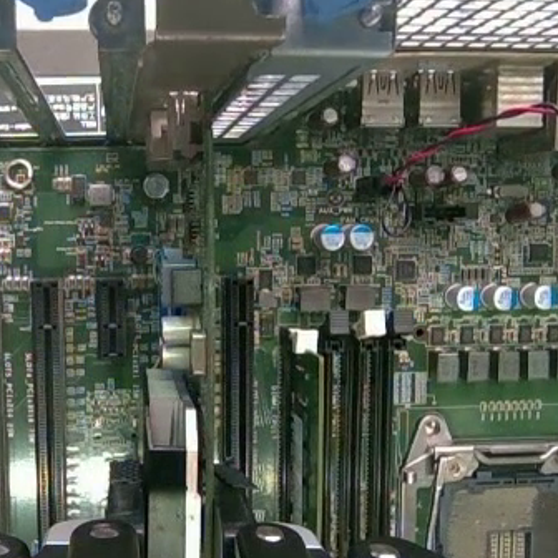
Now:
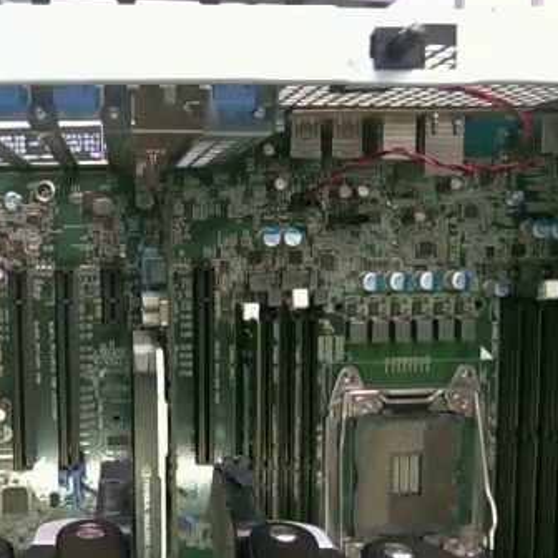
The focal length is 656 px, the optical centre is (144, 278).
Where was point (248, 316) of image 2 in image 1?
[302, 348]
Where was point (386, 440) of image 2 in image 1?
[482, 513]
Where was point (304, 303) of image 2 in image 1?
[380, 328]
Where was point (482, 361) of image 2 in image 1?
out of view
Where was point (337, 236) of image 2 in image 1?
[420, 236]
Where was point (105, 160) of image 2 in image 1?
[102, 130]
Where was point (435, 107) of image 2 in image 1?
out of view
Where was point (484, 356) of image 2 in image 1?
out of view
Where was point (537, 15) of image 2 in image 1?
out of view
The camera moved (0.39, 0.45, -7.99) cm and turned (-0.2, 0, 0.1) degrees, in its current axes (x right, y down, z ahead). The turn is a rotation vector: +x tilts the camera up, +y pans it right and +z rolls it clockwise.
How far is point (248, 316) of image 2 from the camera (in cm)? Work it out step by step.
In image 1: (302, 348)
Lens distortion: small
Corrected for the turn = (302, 348) rotated by (0.2, 0, -0.1) degrees = (302, 345)
Shift in x = 302 − 248 = 54 px
Pixels from centre = 302 − 144 = 158 px
Depth = (focal length × move right − pixels from centre × move ahead) ÷ shift = (656 × 0.39 − 158 × (-7.99)) ÷ 54 = (255.84 − (-1262.42)) ÷ 54 = 1518.26 ÷ 54 = 28.1 cm
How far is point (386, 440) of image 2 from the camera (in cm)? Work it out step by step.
In image 1: (482, 513)
Lens distortion: small
Corrected for the turn = (482, 513) rotated by (0.2, 0, -0.1) degrees = (482, 510)
Shift in x = 482 − 386 = 96 px
Pixels from centre = 482 − 144 = 338 px
Depth = (focal length × move right − pixels from centre × move ahead) ÷ shift = (656 × 0.39 − 338 × (-7.99)) ÷ 96 = (255.84 − (-2700.62)) ÷ 96 = 2956.46 ÷ 96 = 30.8 cm
